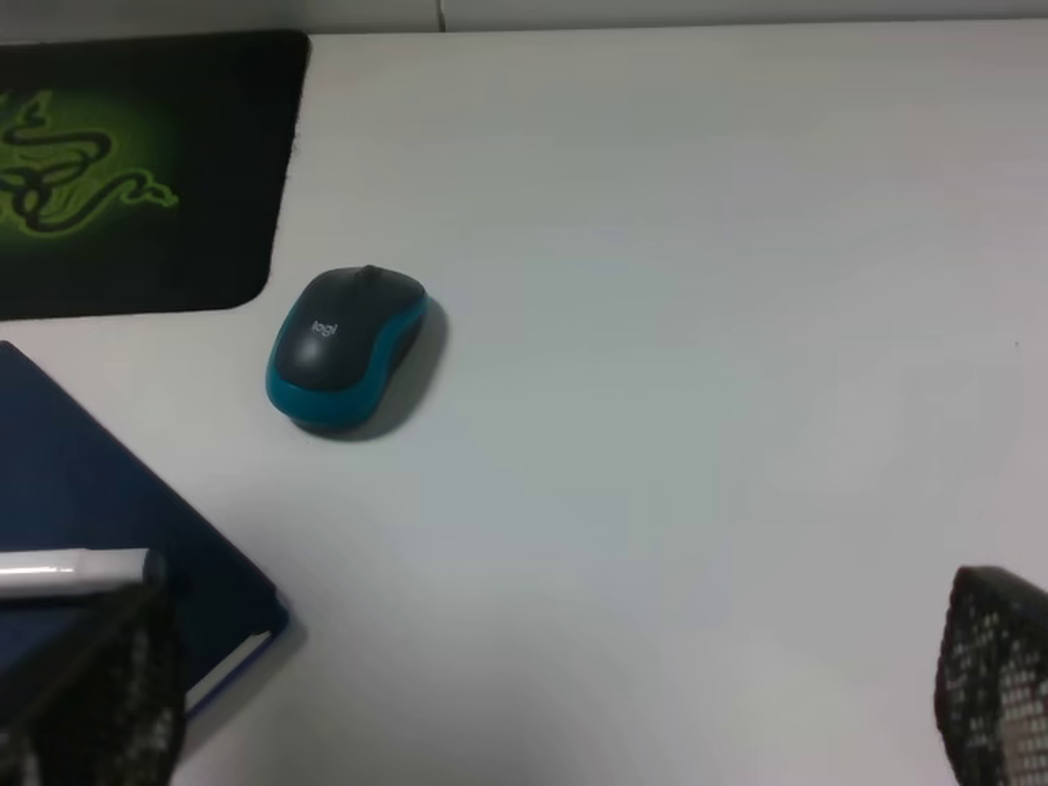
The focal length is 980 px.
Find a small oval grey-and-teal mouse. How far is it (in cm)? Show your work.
Location: (347, 349)
Opposite edges: (296, 423), (385, 269)
Size in pixels = sqrt((385 - 296)^2 + (423 - 269)^2) = 178 px
True size ≈ 8.4 cm
Depth = focal length * true size / size in pixels = 980 * 8.4 / 178 = 46.2 cm
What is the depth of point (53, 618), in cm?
38.5
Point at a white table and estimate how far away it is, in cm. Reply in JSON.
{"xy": [737, 328], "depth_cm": 46.6}
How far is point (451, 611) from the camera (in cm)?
39.1
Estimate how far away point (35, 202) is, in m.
0.532
